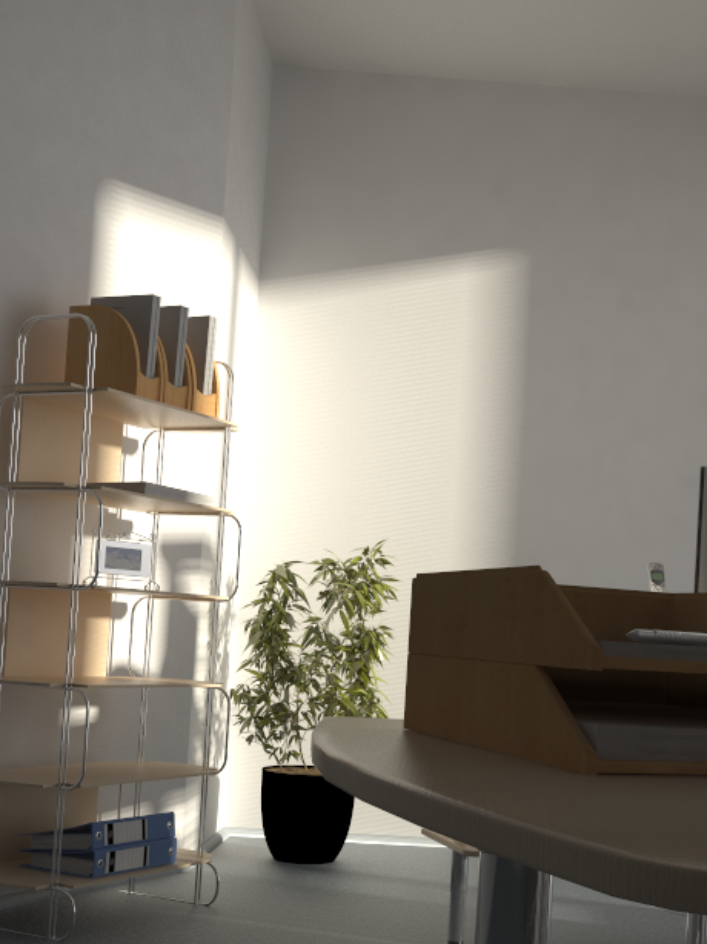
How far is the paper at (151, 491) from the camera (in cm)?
381.3
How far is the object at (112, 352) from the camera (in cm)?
368.6
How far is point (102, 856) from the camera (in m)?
3.642
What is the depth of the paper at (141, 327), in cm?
370.6
